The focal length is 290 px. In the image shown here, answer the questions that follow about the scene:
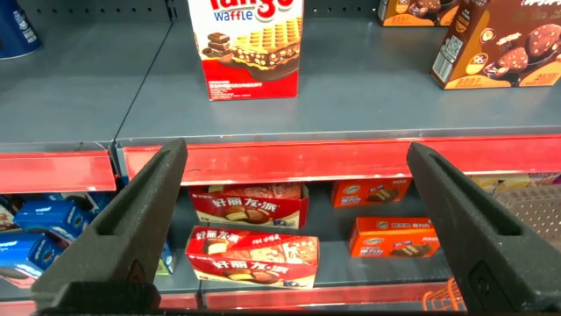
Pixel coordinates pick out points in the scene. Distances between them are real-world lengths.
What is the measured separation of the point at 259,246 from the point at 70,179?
312 millimetres

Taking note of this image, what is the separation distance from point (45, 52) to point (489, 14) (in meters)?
0.505

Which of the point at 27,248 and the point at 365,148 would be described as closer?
the point at 365,148

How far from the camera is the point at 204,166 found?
0.258 meters

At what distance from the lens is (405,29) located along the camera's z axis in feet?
1.417

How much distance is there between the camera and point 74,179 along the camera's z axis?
0.255 metres

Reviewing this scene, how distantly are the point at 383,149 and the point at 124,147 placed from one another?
233mm

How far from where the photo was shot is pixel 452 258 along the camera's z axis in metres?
0.089

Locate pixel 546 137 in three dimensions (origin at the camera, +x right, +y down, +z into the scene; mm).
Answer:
(259, -20, 273)

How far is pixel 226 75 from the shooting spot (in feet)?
0.889

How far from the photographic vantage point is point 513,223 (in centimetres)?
7.7

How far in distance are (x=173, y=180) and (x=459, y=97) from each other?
32.0cm

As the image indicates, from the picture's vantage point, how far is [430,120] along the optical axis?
279mm

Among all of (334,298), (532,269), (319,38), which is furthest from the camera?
(334,298)

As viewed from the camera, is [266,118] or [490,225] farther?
[266,118]

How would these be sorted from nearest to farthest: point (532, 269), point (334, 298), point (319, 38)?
point (532, 269), point (319, 38), point (334, 298)

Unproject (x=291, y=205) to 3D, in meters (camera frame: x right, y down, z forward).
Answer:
(0.026, 0.097, 0.579)

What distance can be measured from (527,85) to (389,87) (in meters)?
0.160

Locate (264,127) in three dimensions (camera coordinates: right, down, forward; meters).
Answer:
(-0.013, -0.028, 0.265)

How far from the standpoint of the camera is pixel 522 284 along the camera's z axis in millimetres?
63

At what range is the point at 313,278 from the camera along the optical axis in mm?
517

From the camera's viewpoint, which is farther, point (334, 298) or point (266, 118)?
point (334, 298)

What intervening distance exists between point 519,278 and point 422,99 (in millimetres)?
275
